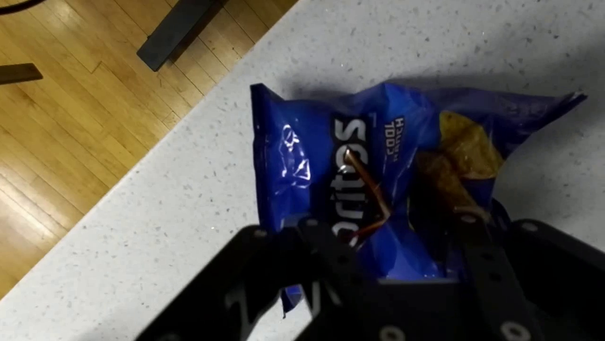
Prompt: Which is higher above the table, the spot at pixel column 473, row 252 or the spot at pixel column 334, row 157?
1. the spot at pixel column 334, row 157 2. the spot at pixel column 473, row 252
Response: 2

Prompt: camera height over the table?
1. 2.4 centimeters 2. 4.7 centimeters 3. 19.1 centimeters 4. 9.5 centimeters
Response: 3

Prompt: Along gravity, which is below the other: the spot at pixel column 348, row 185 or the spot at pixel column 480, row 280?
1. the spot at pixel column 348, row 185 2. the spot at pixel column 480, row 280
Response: 1

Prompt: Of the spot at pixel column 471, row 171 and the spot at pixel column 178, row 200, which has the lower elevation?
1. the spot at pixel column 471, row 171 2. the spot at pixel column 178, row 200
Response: 2

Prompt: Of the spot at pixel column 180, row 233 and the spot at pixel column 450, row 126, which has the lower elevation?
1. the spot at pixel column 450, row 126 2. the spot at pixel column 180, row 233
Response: 2

